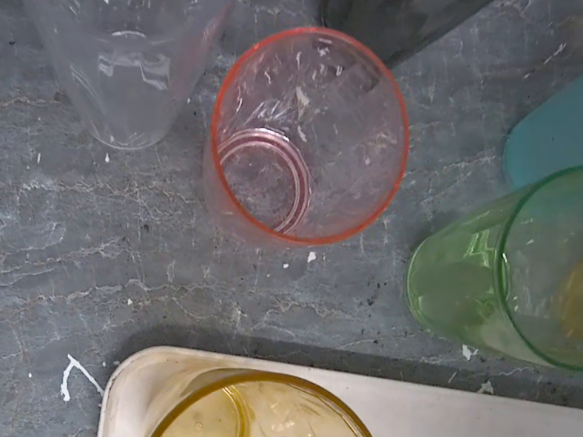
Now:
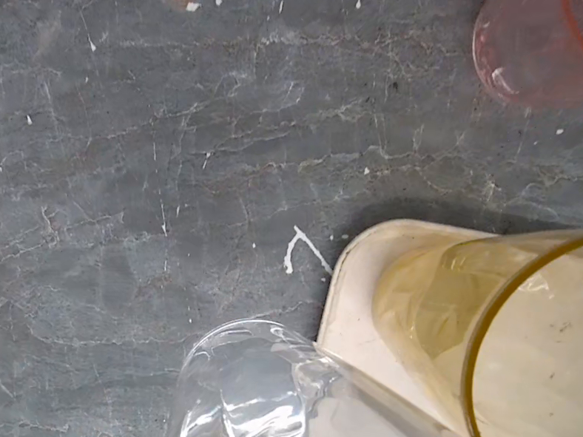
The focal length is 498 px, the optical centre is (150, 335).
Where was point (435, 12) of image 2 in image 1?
[172, 167]
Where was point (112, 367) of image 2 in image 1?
out of view
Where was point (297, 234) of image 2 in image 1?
[71, 363]
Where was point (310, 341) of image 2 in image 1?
out of view
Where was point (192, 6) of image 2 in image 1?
out of view
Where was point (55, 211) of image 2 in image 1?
out of view
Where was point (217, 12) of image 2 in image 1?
out of view
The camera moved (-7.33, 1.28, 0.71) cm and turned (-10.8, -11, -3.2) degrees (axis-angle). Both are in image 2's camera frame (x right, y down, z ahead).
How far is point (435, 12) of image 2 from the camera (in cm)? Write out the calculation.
In image 1: (172, 167)
Lens distortion: small, but non-square pixels can throw off triangulation
Estimated depth ≈ 25.4 cm
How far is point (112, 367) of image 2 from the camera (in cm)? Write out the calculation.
In image 1: out of view, so can't triangulate
Estimated depth ≈ 31.6 cm
